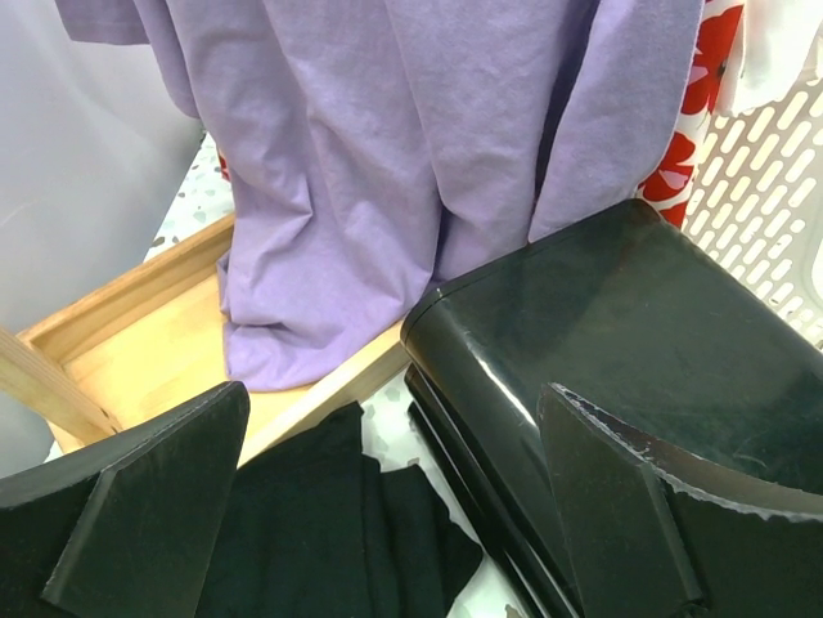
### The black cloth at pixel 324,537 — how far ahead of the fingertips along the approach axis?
2.5 centimeters.

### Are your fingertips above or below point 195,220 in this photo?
Below.

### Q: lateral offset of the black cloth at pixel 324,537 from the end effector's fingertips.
5.2 centimeters left.

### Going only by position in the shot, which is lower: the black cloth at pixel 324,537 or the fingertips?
The black cloth at pixel 324,537.

